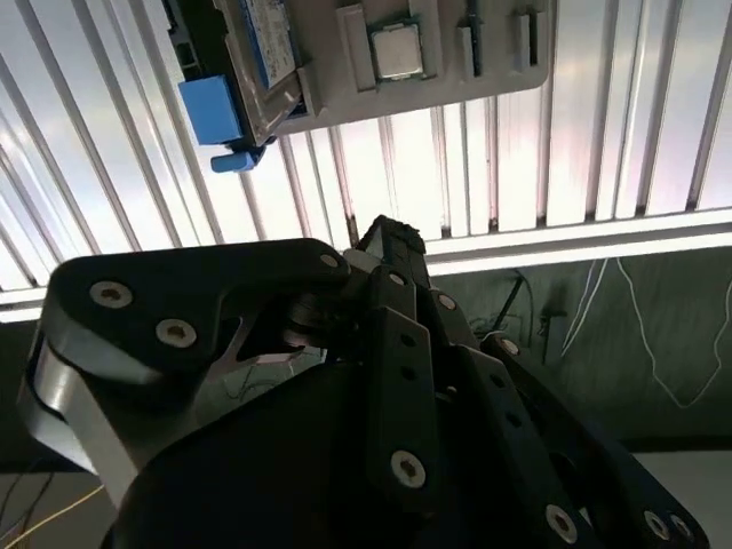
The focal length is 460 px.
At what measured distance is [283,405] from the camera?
74 millimetres

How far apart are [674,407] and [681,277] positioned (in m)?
0.581

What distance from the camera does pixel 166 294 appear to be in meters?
0.078

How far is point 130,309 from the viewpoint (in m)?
0.072

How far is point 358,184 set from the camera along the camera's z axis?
37.4cm

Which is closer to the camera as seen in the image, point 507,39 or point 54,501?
point 507,39

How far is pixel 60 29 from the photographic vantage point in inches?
12.69

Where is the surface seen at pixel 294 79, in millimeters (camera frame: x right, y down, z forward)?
(-43, -121, 283)

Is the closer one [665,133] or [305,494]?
[305,494]

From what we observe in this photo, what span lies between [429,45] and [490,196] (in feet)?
0.436

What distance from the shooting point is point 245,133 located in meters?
0.197

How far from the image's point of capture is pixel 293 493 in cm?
6.1

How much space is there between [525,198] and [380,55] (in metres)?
0.163

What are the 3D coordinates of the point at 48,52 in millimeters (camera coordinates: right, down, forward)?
(-233, -163, 332)

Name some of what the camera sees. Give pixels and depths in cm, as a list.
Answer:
- disk (265, 40): 23.2 cm

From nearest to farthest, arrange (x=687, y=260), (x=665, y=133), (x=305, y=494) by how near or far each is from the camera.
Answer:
(x=305, y=494) < (x=665, y=133) < (x=687, y=260)

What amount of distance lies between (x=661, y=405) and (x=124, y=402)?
1.987m

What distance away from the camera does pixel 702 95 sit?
0.326m
